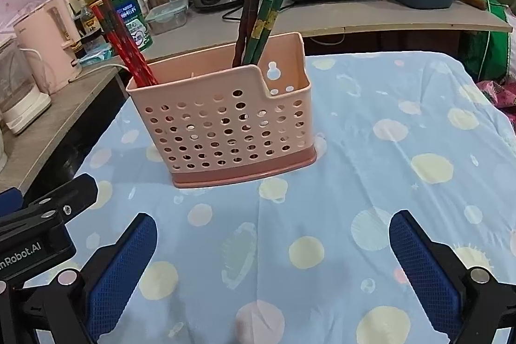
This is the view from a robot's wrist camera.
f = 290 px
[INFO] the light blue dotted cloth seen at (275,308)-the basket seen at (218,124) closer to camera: the light blue dotted cloth
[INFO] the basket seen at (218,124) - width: 17.8 centimetres
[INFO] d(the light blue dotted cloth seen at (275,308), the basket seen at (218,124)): 18.8 centimetres
